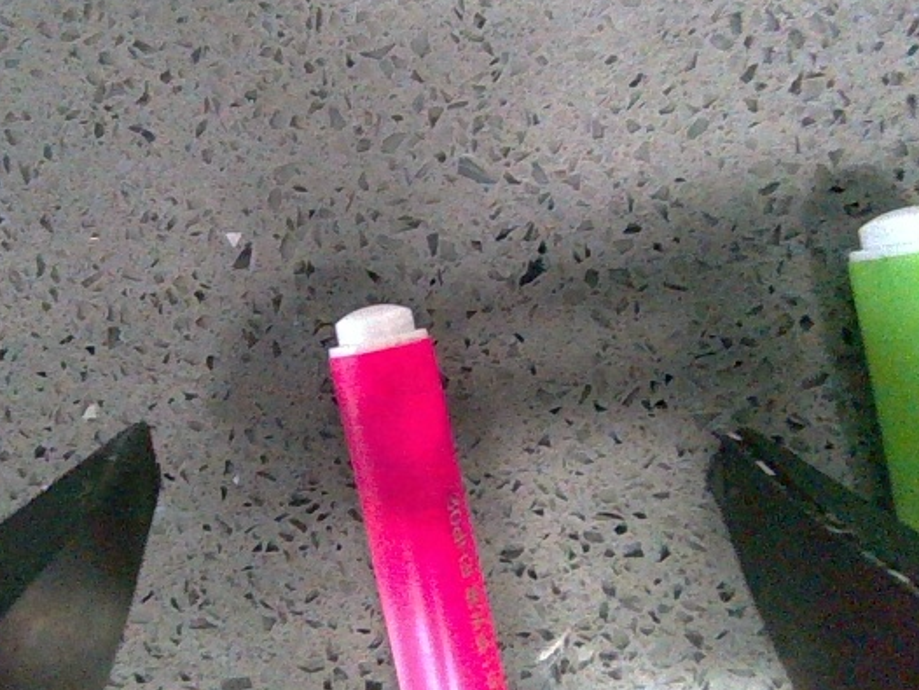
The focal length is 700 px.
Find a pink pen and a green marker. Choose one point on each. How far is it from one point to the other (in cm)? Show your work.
Pink pen: at (414, 510), depth ≈ 10.3 cm
Green marker: at (900, 371), depth ≈ 9.3 cm
Difference in the image plane ≈ 6.8 cm
Depth difference = 10.3 - 9.3 = 1.0 cm
Distance = sqrt(difference in the image plane^2 + depth difference^2) = sqrt(6.8^2 + 1.0^2) = 6.9 cm
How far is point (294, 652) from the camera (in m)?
0.115
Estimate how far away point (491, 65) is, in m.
0.115
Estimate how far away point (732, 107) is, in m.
0.109
